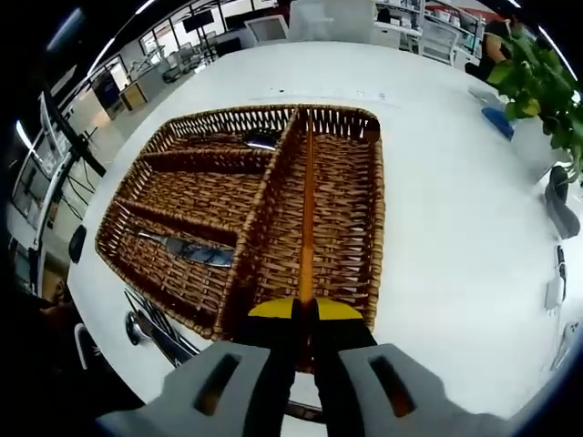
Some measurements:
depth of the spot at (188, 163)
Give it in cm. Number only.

22.1

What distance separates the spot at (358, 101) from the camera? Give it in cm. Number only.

29.8

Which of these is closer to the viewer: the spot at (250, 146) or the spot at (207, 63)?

spot at (250, 146)

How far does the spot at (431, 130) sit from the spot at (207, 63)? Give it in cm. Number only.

522.8

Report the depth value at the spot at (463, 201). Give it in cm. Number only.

18.8

